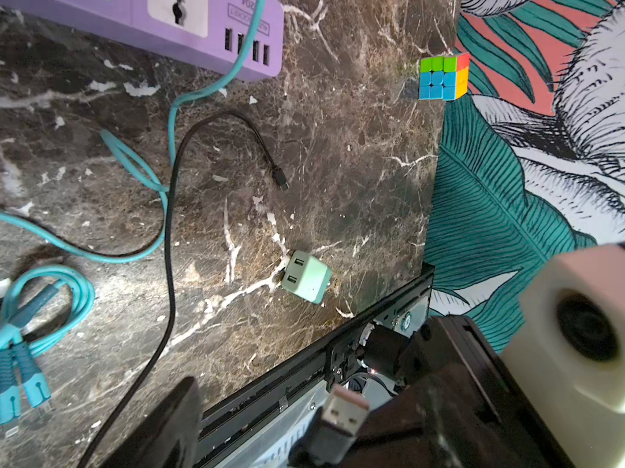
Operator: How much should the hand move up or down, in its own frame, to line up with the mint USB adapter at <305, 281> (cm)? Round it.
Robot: down: 9
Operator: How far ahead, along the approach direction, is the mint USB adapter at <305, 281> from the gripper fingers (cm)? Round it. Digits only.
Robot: 18
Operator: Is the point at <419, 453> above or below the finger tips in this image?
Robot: below
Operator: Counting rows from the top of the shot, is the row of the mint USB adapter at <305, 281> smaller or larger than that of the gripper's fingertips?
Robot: smaller
